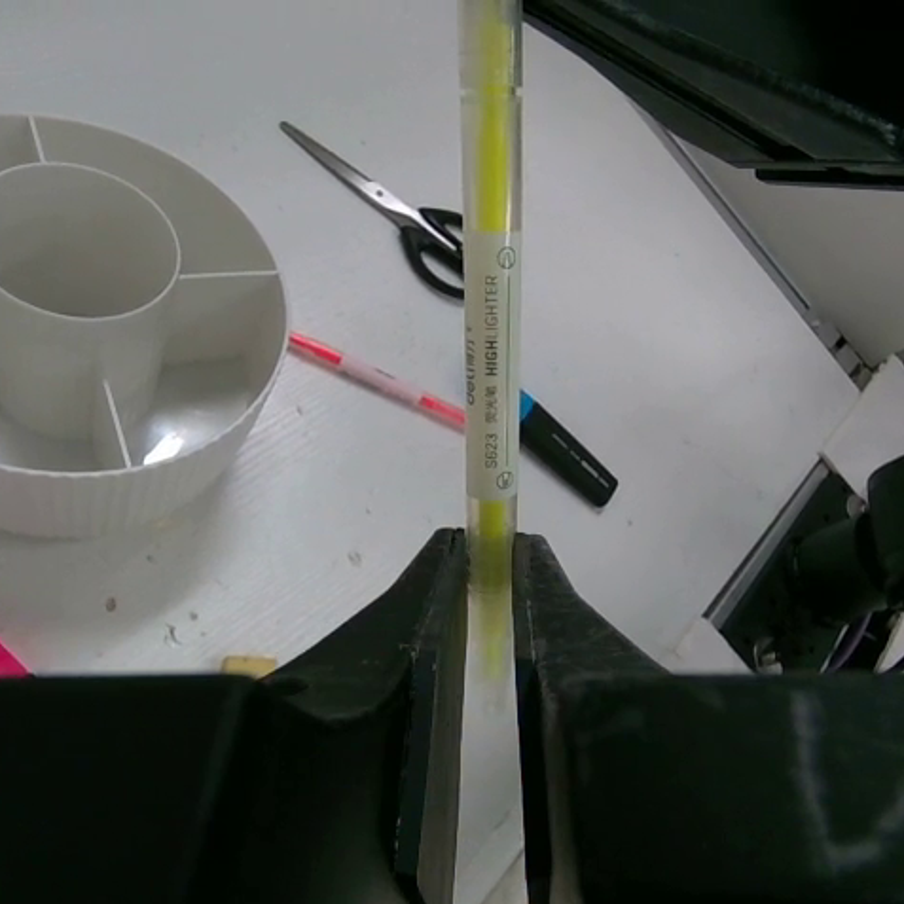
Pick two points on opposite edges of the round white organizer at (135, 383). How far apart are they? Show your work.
Actual size ≈ 15.5 cm
Opposite edges: (98, 127), (98, 533)
Size in pixels = 533 - 127 = 406 px
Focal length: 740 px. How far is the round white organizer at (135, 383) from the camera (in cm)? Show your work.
Distance = focal length * actual size / size in pixels = 740 * 15.5 / 406 = 28.3 cm
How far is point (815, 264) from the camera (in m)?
0.710
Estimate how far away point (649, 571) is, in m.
0.460
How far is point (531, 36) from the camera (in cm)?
61.7
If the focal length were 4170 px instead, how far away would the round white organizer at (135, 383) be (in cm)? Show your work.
Distance = focal length * actual size / size in pixels = 4170 * 15.5 / 406 = 159.2 cm
